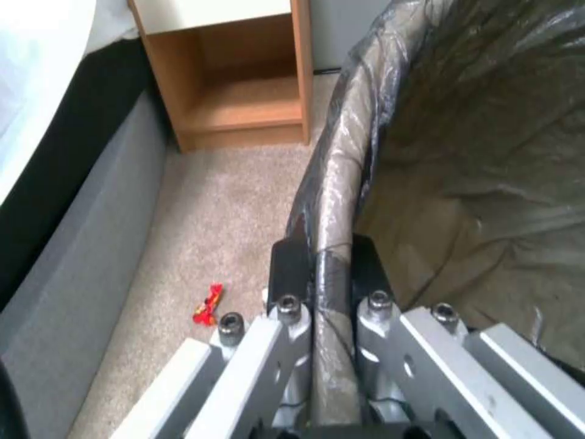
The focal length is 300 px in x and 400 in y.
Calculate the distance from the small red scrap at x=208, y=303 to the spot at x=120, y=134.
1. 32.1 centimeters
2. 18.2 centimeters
1. 32.1 centimeters
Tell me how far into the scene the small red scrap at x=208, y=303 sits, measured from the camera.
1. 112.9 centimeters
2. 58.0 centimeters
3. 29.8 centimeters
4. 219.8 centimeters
2. 58.0 centimeters
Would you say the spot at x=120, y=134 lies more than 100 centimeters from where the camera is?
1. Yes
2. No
2. No
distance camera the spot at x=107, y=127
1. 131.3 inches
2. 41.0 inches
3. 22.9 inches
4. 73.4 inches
3. 22.9 inches
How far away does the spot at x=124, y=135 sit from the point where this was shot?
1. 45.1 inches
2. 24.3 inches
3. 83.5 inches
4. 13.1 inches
2. 24.3 inches
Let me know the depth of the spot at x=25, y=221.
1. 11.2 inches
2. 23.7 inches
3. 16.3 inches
3. 16.3 inches
